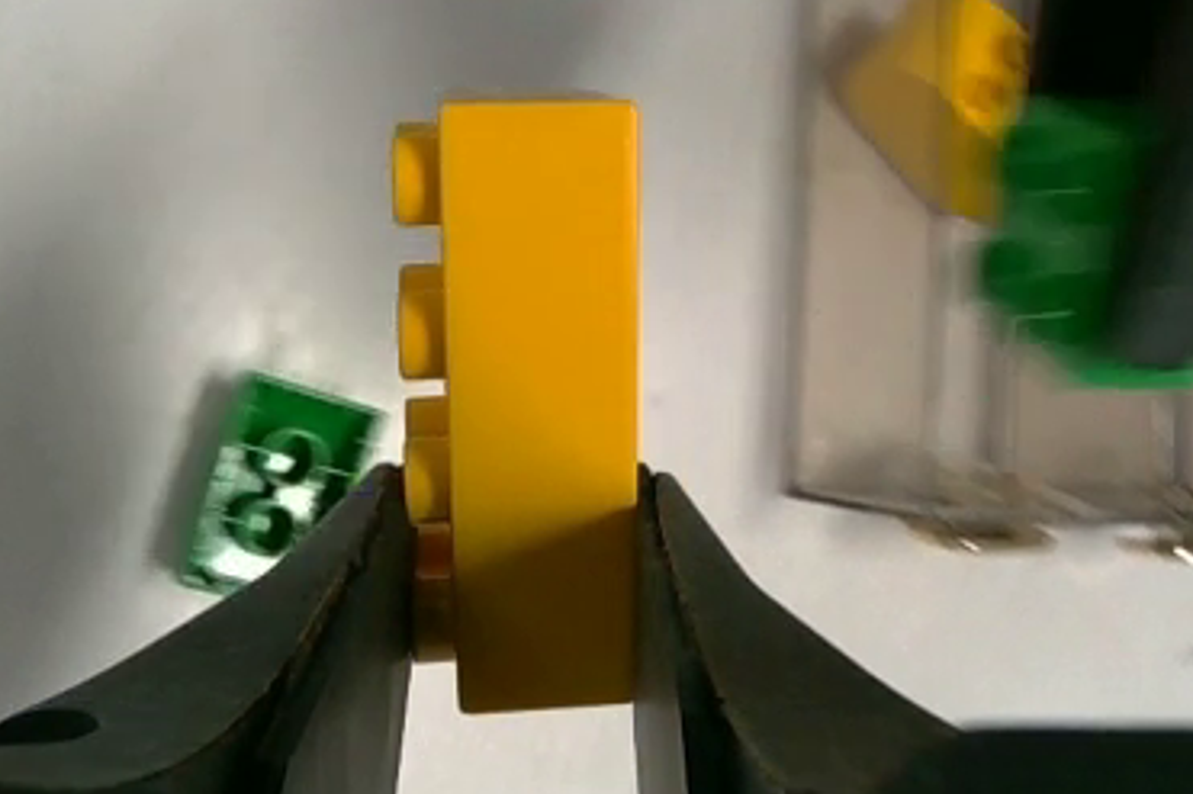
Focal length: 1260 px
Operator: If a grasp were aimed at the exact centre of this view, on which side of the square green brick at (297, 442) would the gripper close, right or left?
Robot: Right
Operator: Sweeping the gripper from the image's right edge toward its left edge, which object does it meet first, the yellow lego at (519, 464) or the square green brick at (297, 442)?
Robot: The yellow lego
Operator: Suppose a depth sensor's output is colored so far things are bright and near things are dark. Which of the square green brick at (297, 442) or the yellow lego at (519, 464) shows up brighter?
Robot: The square green brick
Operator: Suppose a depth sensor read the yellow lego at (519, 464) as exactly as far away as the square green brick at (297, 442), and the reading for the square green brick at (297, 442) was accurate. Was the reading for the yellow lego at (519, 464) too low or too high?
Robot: Too high
